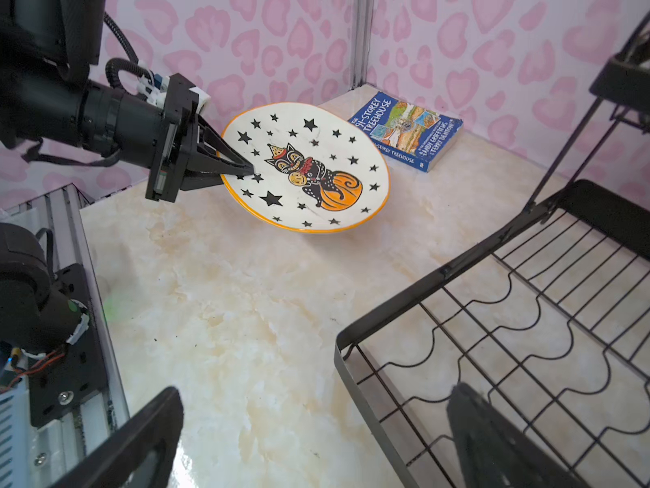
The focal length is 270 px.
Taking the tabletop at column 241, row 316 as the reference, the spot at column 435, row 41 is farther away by 24.9 centimetres.
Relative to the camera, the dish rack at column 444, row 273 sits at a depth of 32.1 centimetres.
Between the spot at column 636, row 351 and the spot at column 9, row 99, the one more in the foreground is the spot at column 9, row 99.
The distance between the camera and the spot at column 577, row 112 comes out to 47.2 centimetres.
